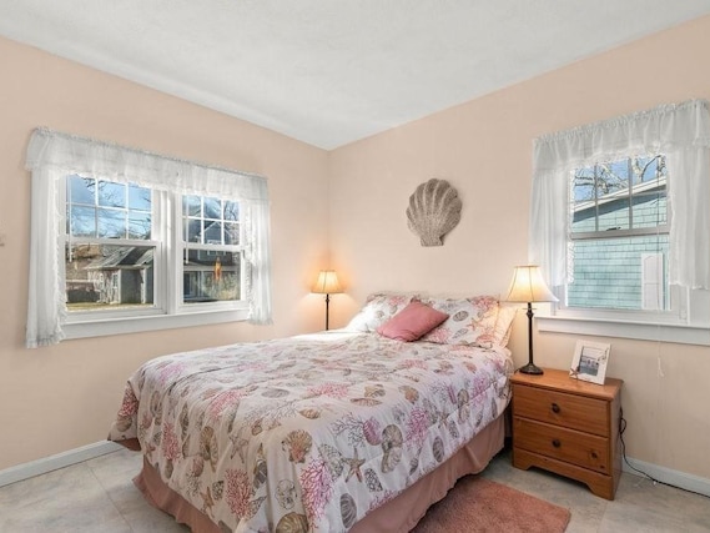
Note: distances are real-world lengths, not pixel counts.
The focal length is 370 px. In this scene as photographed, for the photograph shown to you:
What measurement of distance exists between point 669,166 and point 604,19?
3.01 ft

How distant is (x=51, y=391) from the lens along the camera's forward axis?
2406mm

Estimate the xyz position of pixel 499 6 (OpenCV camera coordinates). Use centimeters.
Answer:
(78, -140, 201)

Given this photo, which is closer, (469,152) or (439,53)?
(439,53)

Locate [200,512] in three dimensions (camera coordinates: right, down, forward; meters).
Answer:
(-0.66, 1.04, 1.59)

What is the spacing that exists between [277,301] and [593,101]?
3.01 meters

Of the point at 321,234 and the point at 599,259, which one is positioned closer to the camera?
the point at 599,259

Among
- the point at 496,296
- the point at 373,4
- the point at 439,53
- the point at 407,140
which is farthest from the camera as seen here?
the point at 407,140

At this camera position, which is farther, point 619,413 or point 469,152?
point 469,152

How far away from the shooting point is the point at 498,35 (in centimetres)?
225

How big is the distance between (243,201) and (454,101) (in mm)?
2005

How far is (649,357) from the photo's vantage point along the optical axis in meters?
2.23

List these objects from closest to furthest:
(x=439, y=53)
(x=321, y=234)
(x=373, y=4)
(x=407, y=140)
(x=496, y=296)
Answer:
(x=373, y=4) < (x=439, y=53) < (x=496, y=296) < (x=407, y=140) < (x=321, y=234)

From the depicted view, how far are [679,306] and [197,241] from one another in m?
3.43

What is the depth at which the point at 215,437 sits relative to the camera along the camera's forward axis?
1.44m

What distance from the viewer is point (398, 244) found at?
358cm

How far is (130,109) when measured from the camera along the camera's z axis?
9.03 feet

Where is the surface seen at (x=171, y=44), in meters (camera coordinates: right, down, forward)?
(-1.14, -1.38, 2.34)

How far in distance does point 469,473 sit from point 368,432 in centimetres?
111

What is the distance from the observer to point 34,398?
2.34 metres

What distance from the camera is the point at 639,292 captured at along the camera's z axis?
2327 millimetres

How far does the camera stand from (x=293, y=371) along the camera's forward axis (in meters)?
1.96

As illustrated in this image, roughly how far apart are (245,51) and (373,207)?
1826 millimetres
